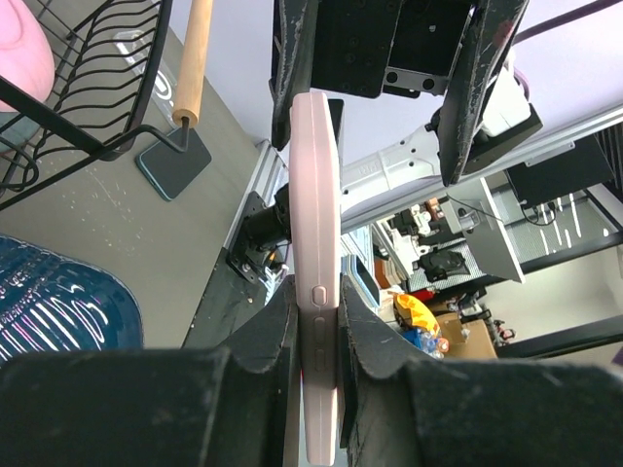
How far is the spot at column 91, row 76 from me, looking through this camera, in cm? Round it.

47 cm

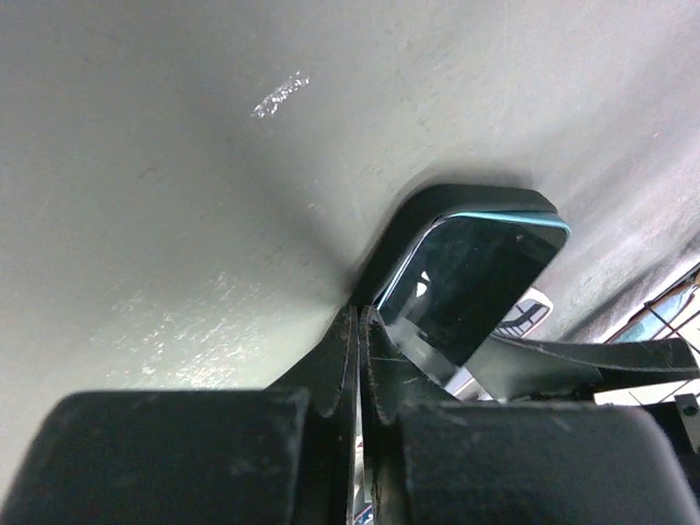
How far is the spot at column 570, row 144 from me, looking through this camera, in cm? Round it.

16 cm

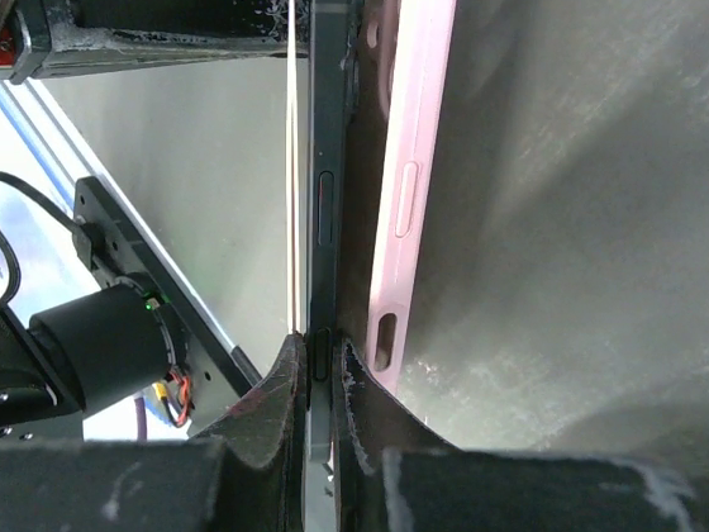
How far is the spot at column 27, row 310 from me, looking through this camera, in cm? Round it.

52 cm

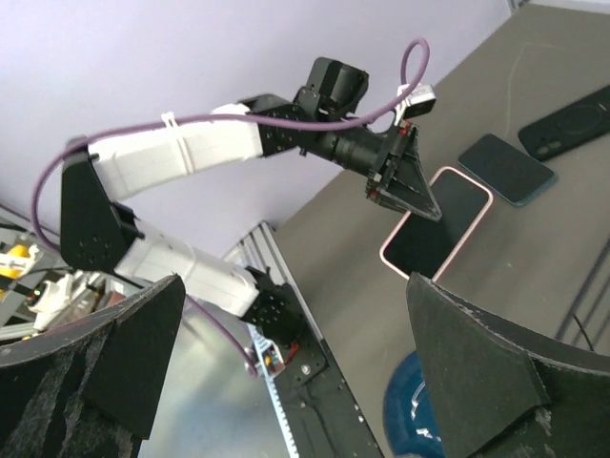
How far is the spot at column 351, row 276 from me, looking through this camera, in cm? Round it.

65 cm

